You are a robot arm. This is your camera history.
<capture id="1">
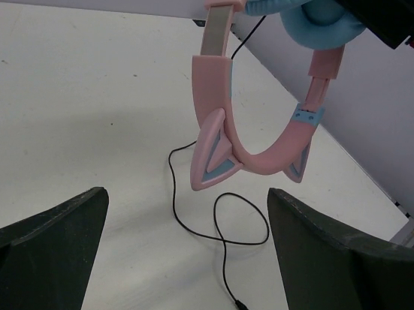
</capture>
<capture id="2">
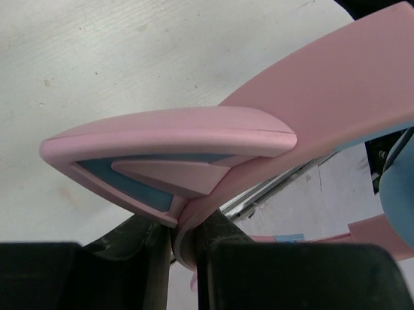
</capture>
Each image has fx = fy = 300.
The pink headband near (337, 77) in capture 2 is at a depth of 7.5 cm.
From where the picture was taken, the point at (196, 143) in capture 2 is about 7.3 cm away.
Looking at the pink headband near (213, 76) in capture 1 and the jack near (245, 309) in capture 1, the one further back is the jack.
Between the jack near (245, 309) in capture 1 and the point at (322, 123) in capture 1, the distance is 56.5 cm.
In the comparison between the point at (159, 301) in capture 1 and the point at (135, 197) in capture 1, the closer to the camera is the point at (159, 301) in capture 1.
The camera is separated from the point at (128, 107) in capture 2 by 29.3 cm.
